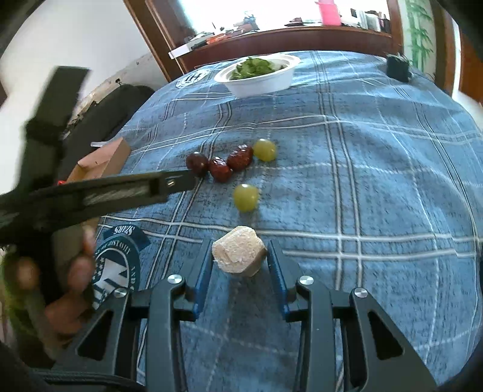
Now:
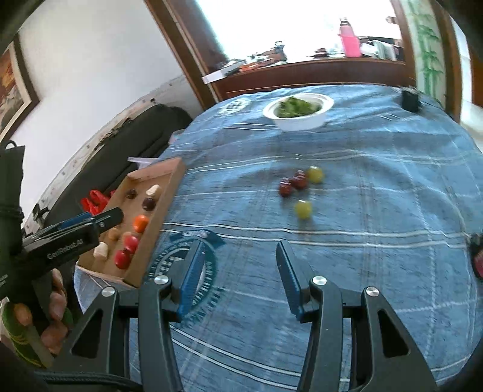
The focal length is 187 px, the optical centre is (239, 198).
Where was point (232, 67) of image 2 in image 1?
[199, 40]
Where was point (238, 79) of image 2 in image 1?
[205, 52]
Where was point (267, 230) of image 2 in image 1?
[196, 226]
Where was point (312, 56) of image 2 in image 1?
[286, 25]
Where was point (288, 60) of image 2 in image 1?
[259, 30]
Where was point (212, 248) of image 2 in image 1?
[137, 249]
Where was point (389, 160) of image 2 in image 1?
[375, 130]
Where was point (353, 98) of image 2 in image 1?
[329, 63]
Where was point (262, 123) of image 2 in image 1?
[216, 91]
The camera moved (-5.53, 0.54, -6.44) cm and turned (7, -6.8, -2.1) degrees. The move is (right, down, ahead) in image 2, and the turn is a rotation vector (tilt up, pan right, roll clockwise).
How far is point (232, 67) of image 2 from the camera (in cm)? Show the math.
In image 1: (199, 40)
Lens distortion: too large to triangulate
Depth ≈ 92.6 cm
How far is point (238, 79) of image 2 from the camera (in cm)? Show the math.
In image 1: (205, 52)
Lens distortion: too large to triangulate
Depth ≈ 92.3 cm
